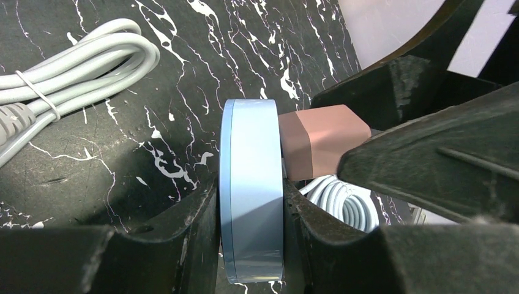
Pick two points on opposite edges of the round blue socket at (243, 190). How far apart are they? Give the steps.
Actual size ≈ 2.7 cm
Edges: (220, 191), (282, 190)
Size in pixels = √((282 − 220)² + (191 − 190)²) = 62 px
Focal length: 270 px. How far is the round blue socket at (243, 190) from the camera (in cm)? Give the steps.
Distance = focal length × actual size ÷ size in pixels = 270 × 2.7 ÷ 62 = 11.8 cm
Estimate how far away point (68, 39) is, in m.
0.183
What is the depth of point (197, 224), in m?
0.081
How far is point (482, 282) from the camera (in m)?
0.030
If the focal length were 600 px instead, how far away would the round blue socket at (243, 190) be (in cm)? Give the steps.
Distance = focal length × actual size ÷ size in pixels = 600 × 2.7 ÷ 62 = 26.1 cm
